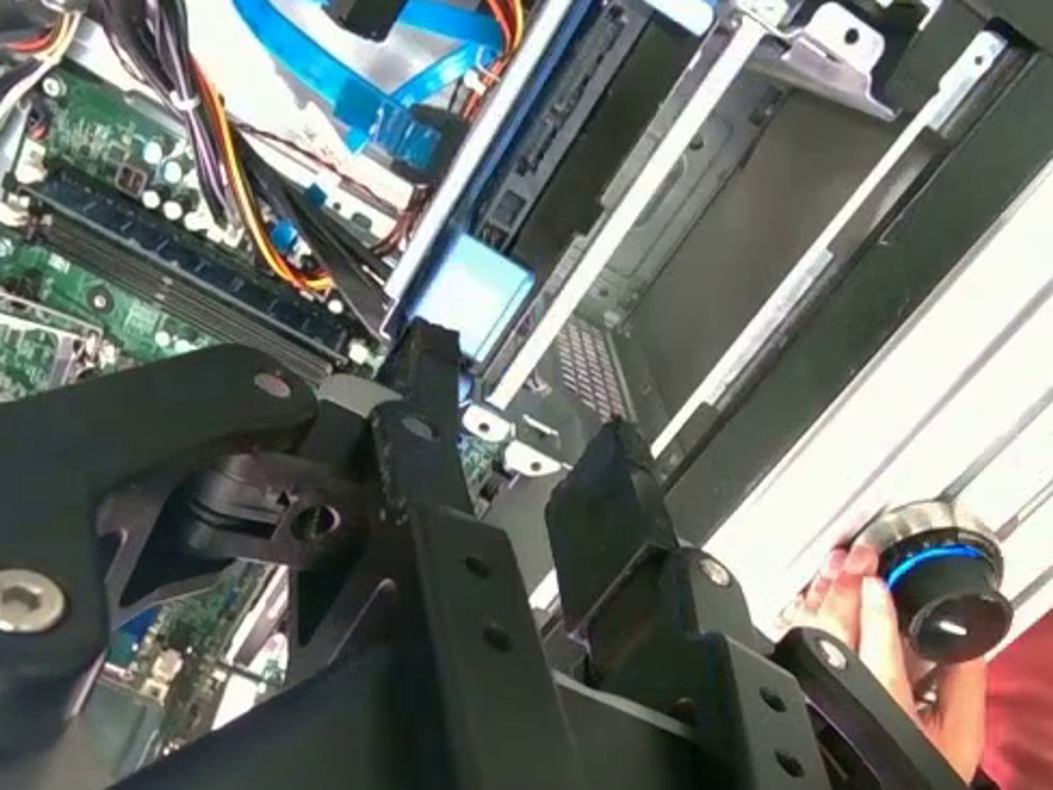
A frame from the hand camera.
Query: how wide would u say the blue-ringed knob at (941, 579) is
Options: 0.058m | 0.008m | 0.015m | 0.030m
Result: 0.058m
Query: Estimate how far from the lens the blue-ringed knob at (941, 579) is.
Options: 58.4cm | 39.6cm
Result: 39.6cm
